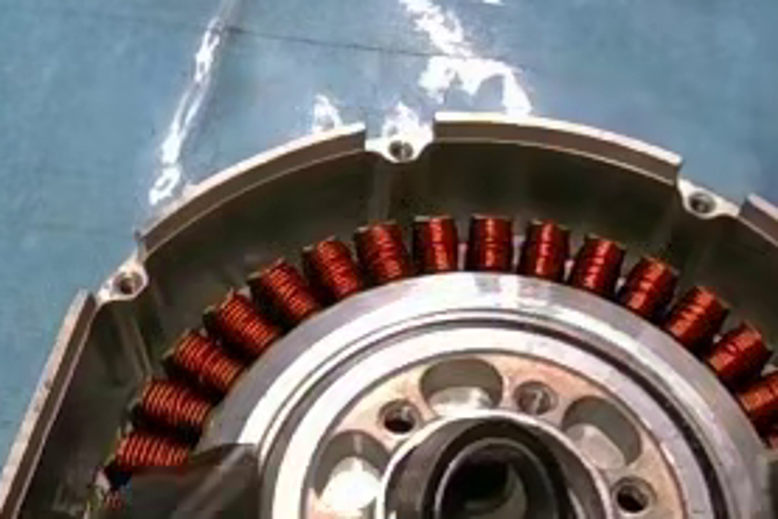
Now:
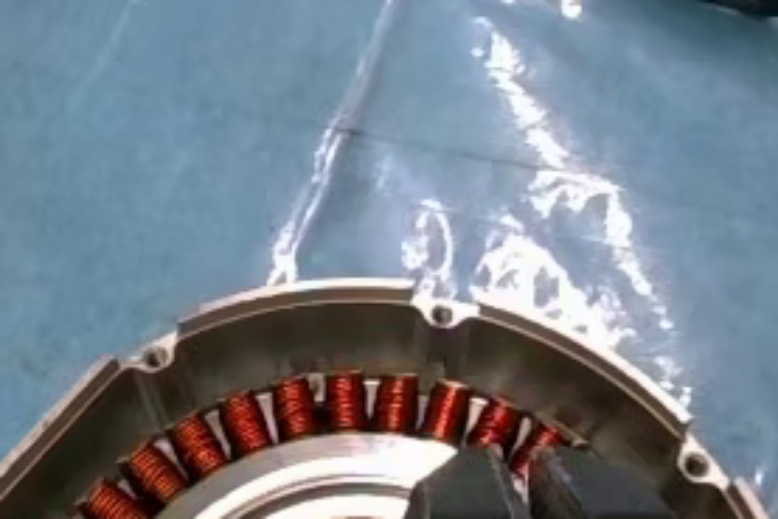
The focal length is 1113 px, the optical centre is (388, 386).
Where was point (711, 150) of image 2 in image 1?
[602, 29]
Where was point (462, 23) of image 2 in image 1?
out of view
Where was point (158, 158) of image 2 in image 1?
[26, 68]
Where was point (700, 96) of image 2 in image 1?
out of view
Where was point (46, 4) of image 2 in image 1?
out of view
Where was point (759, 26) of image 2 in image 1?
out of view
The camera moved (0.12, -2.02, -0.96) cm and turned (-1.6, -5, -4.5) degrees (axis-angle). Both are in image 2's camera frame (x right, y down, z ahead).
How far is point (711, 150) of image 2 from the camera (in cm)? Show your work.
Same point in image 1: (602, 29)
Lens distortion: small
With the camera's turn undone = (602, 29) rotated by (1.6, 5, 4.5) degrees = (737, 8)
Parallax in y = 8 − 150 = -142 px
Pixels from centre = 8 − 386 = -378 px
Depth = (focal length × move down − pixels from centre × move ahead) ÷ parallax = (1113 × (-2.02) − (-378) × (-0.96)) ÷ (-142) = (-2248.26 − 362.88) ÷ (-142) = -2611.14 ÷ (-142) = 18.4 cm
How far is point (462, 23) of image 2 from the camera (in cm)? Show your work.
Same point in image 1: out of view, so can't triangulate
Depth ≈ 19.7 cm
